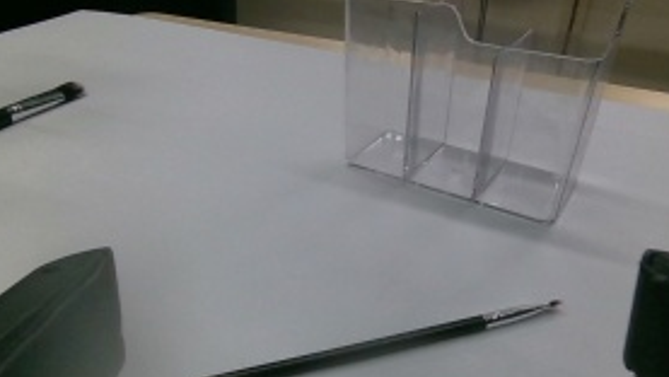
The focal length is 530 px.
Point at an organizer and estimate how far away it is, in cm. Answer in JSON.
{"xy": [481, 56], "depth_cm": 24.1}
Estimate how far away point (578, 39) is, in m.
0.268
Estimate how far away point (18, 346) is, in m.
0.061
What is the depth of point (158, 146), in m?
0.351
